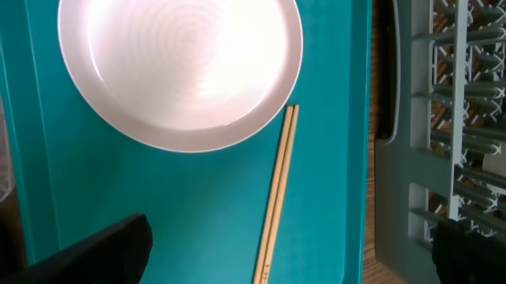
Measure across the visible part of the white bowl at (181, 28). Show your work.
Real size: about 18.4 cm
Opposite edges: (63, 56), (301, 56)
Apparent size = 301 - 63 = 238 px
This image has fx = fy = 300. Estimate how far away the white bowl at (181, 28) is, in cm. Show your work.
Distance = focal length * real size / apparent size = 300 * 18.4 / 238 = 23.2 cm
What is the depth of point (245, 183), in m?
0.290
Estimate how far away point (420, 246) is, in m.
0.291
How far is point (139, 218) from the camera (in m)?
0.090
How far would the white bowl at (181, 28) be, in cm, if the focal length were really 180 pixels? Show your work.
Distance = focal length * real size / apparent size = 180 * 18.4 / 238 = 13.9 cm
